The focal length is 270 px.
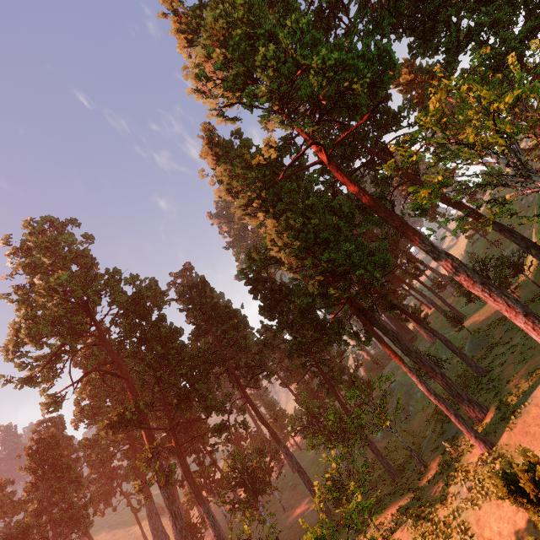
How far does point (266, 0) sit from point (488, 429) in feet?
112

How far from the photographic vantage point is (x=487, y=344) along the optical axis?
1099 inches

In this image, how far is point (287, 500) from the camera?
116ft

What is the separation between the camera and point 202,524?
3631 centimetres

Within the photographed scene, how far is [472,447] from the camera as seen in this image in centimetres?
1688

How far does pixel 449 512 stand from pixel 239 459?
66.2ft

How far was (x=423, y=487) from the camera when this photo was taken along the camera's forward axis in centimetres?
1852

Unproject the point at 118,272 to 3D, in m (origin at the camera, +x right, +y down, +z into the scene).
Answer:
(-19.77, 0.39, 35.25)

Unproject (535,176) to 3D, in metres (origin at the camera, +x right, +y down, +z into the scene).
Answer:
(15.22, -5.35, 15.48)

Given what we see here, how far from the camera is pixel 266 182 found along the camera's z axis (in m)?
26.5

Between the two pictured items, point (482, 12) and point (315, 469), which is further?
point (315, 469)

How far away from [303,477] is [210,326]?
1929 cm

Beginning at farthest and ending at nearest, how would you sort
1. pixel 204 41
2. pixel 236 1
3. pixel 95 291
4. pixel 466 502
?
pixel 95 291 → pixel 204 41 → pixel 236 1 → pixel 466 502

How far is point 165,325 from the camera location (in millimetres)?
34844

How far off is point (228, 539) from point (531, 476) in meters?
45.1

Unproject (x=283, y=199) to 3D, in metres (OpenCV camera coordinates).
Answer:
(1.16, -5.89, 22.56)

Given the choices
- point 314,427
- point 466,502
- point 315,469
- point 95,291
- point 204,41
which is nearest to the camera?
point 466,502

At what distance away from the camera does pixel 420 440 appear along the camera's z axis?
1061 inches

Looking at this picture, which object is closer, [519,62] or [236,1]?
[236,1]

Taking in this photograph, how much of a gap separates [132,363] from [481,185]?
51.4 m

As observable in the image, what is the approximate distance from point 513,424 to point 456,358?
58.0 ft

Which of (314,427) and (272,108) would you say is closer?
(272,108)

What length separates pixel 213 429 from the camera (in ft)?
88.3
